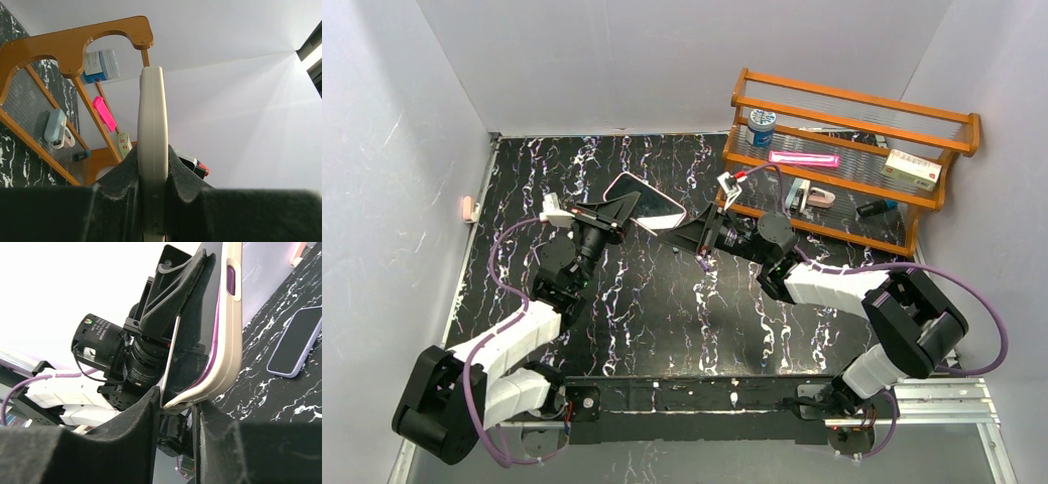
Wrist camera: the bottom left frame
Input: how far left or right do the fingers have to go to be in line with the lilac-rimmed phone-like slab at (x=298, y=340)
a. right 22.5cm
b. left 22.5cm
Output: a
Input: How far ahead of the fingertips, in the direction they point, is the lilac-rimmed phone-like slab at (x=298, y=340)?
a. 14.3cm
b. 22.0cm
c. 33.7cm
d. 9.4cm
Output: b
